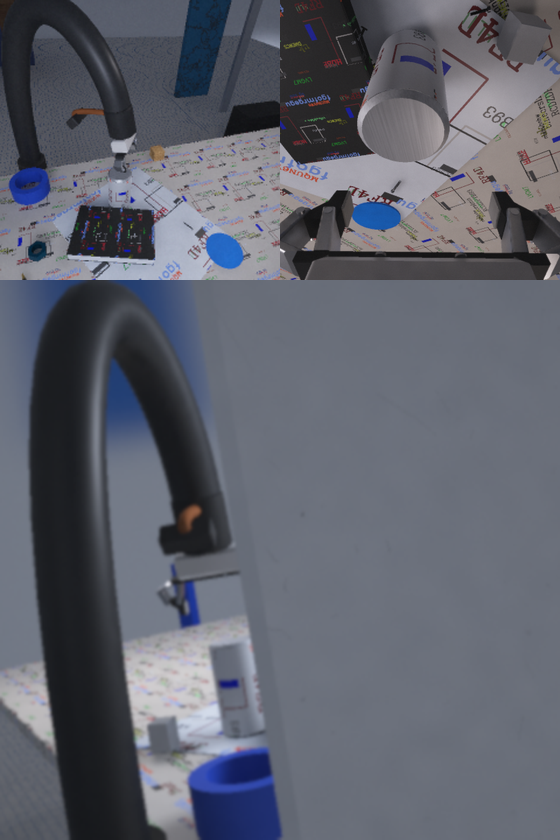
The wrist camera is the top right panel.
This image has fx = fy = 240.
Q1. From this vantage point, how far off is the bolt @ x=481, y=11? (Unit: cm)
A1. 22.9 centimeters

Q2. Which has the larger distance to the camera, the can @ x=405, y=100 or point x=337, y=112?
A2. Point x=337, y=112

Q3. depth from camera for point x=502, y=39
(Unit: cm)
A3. 23.6 centimeters

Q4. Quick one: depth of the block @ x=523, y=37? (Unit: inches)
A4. 8.2 inches

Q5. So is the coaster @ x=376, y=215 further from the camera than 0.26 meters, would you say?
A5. Yep

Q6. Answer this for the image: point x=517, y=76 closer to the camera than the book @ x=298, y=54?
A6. Nope

